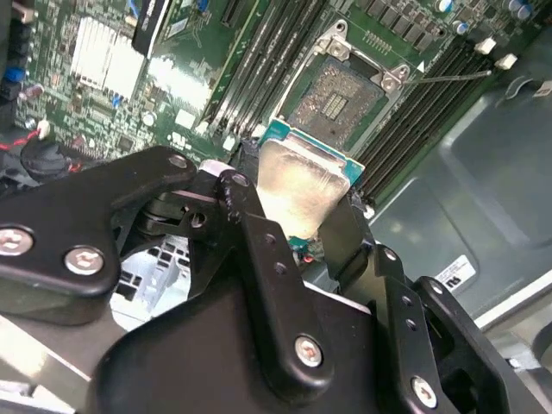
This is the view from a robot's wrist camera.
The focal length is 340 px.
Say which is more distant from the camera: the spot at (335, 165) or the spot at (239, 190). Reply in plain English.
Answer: The spot at (335, 165) is deeper.
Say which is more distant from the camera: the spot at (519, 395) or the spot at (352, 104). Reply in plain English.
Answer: The spot at (352, 104) is deeper.
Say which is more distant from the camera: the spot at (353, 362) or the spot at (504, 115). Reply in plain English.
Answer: The spot at (504, 115) is deeper.
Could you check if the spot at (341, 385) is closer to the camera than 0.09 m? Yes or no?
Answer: Yes
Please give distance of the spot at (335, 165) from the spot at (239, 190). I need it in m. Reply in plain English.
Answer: Best guess: 0.051 m.
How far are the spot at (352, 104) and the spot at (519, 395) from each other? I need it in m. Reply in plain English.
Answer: Around 0.214 m, point to point.
